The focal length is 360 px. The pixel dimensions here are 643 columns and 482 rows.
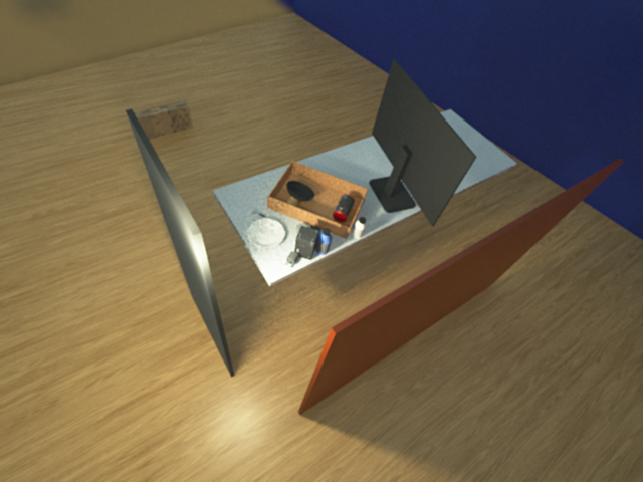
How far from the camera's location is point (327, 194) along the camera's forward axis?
1689 millimetres

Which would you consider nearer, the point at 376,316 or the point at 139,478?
the point at 376,316

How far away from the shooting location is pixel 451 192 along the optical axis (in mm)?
1332

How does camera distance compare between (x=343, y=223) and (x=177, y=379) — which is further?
(x=177, y=379)

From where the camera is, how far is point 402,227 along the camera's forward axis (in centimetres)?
276.6

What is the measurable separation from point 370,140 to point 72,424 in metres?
2.085

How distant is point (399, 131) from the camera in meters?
1.568

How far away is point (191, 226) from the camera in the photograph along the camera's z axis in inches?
36.33

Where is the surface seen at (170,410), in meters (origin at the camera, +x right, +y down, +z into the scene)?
(-0.776, 0.869, 1.842)

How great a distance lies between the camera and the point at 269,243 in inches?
58.41

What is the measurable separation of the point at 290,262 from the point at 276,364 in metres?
0.881

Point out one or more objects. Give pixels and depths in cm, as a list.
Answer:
- monitor [417,150]: 147.5 cm
- plate [265,233]: 151.0 cm
- box [305,242]: 137.7 cm
- bowl [299,190]: 164.5 cm

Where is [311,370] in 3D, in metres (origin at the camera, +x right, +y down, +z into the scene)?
(-0.055, 0.738, 2.052)

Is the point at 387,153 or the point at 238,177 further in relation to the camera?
the point at 238,177

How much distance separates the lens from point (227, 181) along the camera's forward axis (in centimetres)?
280.8

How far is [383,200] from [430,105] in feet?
1.613

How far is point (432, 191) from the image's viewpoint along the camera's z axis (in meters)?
1.438

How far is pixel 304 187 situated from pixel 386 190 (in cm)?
39.7
